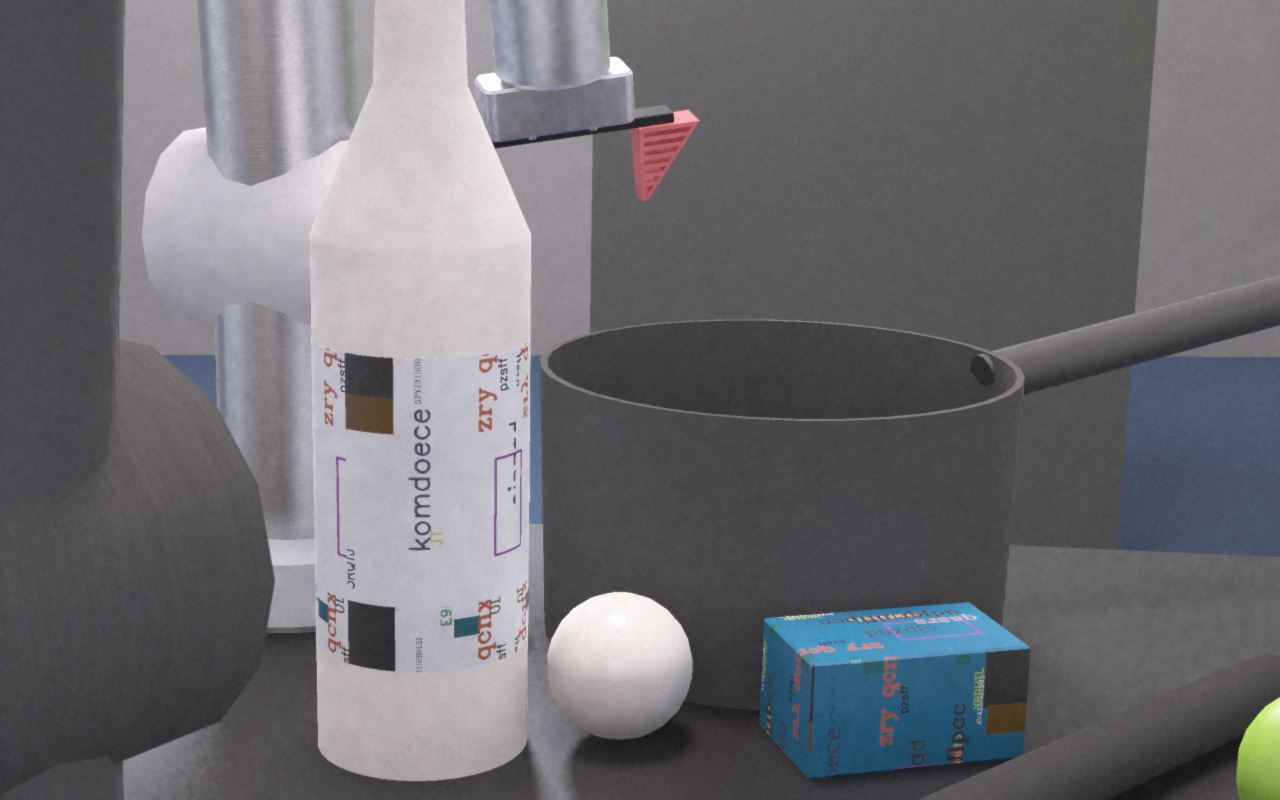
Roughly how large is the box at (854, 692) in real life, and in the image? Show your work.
True size ~ 9.7 cm
Edges: (760, 700), (1027, 679)
Size in the image = sqrt((1027 - 760)**2 + (700 - 679)**2) = 268 px
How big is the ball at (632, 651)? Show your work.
True size ~ 5.2 cm
Edges: (568, 717), (670, 614)
Size in the image = sqrt((670 - 568)**2 + (717 - 614)**2) = 145 px
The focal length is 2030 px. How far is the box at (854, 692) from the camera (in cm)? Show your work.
Depth = focal length * true size / size in the image = 2030 * 9.7 / 268 = 73.5 cm
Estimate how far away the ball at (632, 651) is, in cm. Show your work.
Depth = focal length * true size / size in the image = 2030 * 5.2 / 145 = 72.8 cm
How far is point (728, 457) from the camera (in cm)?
75.4
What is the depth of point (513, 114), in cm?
107.9
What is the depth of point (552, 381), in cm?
81.0
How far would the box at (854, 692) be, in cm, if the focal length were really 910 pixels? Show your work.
Depth = focal length * true size / size in the image = 910 * 9.7 / 268 = 32.9 cm
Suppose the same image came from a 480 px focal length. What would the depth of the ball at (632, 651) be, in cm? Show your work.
Depth = focal length * true size / size in the image = 480 * 5.2 / 145 = 17.2 cm
